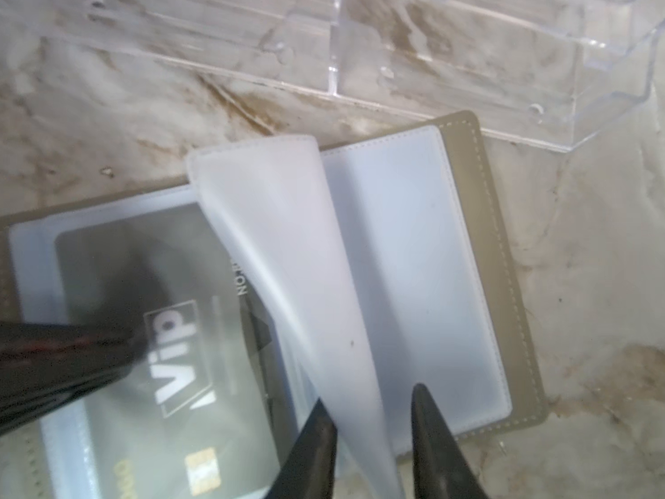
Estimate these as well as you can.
Can you confirm the black VIP credit card lies to the right of the end effector? Return a boolean.

false

If I'm looking through this camera, how far away is the black VIP credit card, in centimeters? Number only.

9.5

